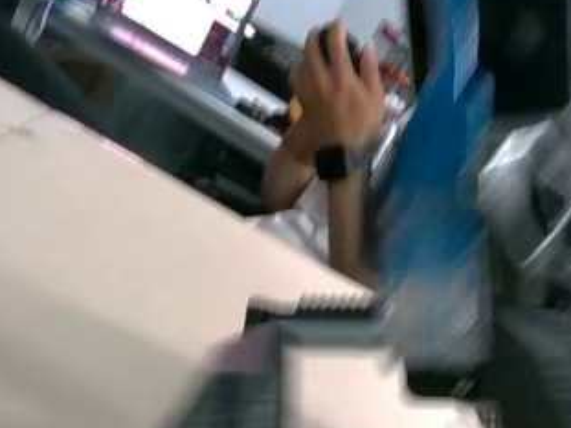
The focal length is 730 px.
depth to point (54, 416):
25.8 cm
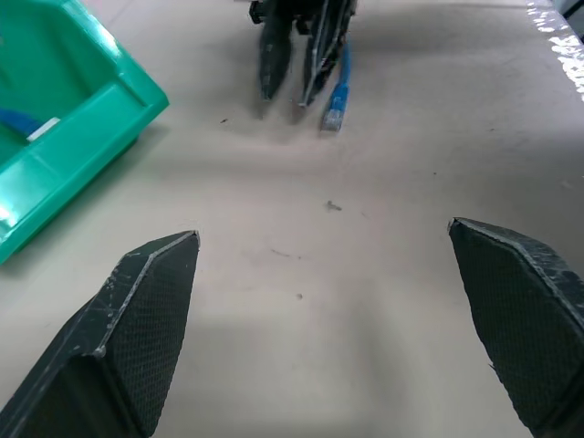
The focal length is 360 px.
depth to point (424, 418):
11.4 cm
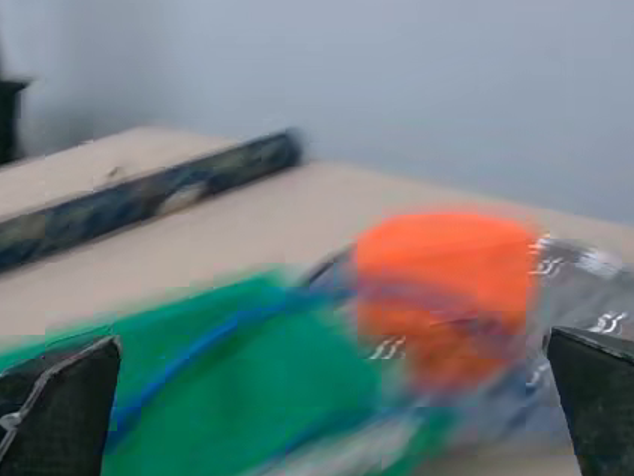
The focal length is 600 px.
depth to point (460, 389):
26.8 cm
